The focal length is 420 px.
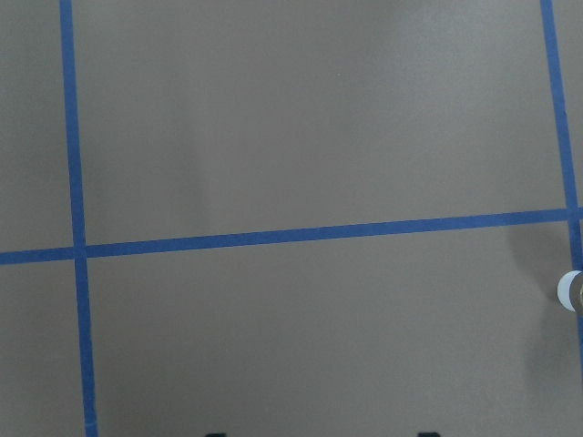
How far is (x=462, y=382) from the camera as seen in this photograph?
1.125ft

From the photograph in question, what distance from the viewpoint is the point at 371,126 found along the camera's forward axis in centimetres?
34.8

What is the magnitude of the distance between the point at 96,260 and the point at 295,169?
0.585 ft

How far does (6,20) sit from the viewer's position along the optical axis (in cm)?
34.8

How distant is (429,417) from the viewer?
0.342m

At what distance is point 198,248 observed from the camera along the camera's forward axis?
34.4 cm

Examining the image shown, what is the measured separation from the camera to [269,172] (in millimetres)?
346

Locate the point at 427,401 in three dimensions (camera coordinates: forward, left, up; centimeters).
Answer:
(34.2, -11.0, -14.7)

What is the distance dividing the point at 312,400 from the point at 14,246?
273 mm

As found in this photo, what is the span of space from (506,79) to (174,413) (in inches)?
15.17

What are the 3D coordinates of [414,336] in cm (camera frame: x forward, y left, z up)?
(34.3, -9.9, -9.4)

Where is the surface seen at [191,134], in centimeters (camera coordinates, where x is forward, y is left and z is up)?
(34.7, 8.2, 7.1)

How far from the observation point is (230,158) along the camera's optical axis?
13.63 inches

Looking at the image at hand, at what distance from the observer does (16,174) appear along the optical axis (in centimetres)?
34.5

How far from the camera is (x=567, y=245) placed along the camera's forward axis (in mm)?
346

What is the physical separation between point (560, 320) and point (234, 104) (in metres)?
0.321

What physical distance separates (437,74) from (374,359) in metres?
0.240

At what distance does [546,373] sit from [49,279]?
411 millimetres
